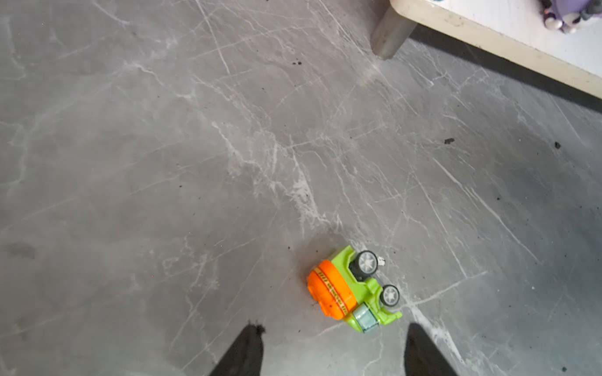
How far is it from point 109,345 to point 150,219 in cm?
5.9

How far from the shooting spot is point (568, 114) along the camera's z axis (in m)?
0.278

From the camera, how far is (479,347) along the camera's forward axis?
0.199m

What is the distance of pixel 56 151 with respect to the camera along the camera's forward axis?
0.568ft

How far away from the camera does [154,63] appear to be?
19.5 cm

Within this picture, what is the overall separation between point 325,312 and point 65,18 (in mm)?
226

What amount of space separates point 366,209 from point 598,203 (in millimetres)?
252

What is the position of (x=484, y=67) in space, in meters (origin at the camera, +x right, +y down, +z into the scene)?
(0.179, -0.110, 0.264)

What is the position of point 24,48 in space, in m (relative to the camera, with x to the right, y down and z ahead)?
(-0.155, -0.074, 0.181)

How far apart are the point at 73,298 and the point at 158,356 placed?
49mm

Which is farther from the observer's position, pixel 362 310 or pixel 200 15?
pixel 200 15

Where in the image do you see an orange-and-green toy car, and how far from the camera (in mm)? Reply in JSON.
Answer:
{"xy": [353, 288], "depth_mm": 167}

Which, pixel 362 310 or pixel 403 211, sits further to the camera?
pixel 403 211

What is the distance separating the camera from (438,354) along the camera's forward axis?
0.076 meters

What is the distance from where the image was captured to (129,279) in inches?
6.57

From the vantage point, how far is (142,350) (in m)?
0.161

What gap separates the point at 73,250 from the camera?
0.541 ft
